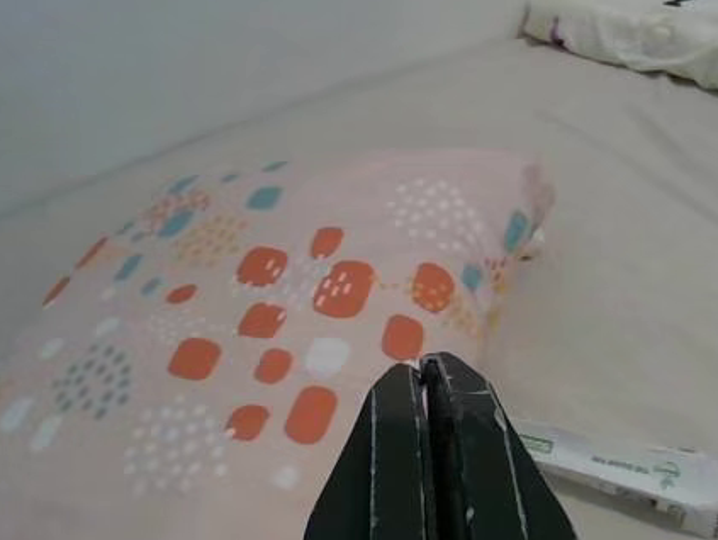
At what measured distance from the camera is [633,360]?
19.74 inches

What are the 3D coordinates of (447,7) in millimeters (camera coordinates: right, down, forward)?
(115, -341, 924)

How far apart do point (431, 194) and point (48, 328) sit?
275mm

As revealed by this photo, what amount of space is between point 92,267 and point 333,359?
8.82 inches

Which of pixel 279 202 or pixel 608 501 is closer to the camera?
pixel 608 501

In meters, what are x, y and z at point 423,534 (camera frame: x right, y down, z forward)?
(0.007, 0.027, 0.069)

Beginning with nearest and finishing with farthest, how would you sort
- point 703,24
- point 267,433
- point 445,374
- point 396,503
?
point 396,503, point 445,374, point 267,433, point 703,24

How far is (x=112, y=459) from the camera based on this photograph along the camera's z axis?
365 millimetres

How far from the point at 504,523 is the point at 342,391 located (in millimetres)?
319

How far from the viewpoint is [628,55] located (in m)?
0.87

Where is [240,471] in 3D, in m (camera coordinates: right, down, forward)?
(-0.060, 0.102, 0.347)

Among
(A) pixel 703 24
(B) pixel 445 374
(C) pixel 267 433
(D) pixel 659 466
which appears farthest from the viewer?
(A) pixel 703 24

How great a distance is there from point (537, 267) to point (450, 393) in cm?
52.0

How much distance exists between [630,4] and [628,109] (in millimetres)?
206

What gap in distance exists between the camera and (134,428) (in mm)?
375

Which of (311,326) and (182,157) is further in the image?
(182,157)

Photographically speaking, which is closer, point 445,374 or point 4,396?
point 445,374

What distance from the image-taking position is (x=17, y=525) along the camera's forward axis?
0.35 metres

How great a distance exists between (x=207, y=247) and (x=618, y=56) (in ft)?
2.10

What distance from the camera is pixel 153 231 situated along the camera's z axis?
0.52m

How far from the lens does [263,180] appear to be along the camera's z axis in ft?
1.70

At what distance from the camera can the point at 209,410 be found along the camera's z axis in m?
0.38

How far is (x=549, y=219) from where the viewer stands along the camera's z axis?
0.64m
